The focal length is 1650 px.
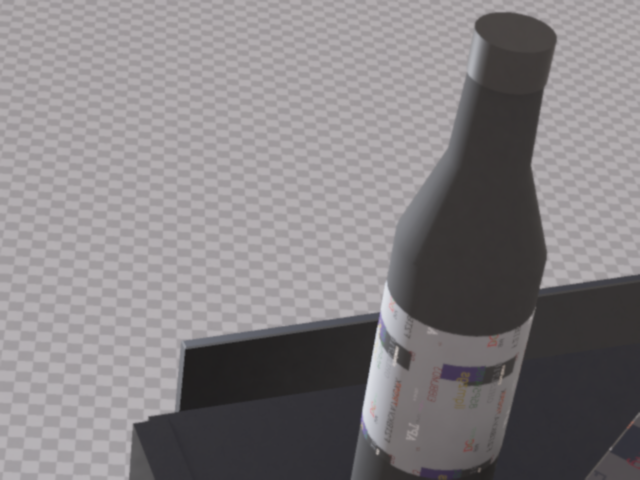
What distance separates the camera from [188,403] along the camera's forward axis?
1039 millimetres

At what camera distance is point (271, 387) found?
41.64 inches

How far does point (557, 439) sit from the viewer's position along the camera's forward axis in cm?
76.6

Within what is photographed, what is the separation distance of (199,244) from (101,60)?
685 millimetres

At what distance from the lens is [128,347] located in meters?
2.784

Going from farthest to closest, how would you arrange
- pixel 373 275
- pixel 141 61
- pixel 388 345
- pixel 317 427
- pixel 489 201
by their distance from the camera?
pixel 141 61 → pixel 373 275 → pixel 317 427 → pixel 388 345 → pixel 489 201

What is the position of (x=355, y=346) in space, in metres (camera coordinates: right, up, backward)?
(0.023, -0.068, -1.064)

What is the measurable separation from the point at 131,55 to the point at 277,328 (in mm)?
2615

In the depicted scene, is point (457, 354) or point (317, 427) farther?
point (317, 427)

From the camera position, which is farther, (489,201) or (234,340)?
(234,340)

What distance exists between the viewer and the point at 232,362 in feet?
3.387

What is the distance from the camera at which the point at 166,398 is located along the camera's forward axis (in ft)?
8.827

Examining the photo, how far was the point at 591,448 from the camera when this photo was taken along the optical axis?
30.08 inches

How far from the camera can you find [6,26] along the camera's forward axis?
3.622 metres

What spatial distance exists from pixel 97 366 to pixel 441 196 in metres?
2.168

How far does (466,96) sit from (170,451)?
22.7cm

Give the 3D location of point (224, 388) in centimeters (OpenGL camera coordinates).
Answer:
(-6.0, -9.4, -104.3)
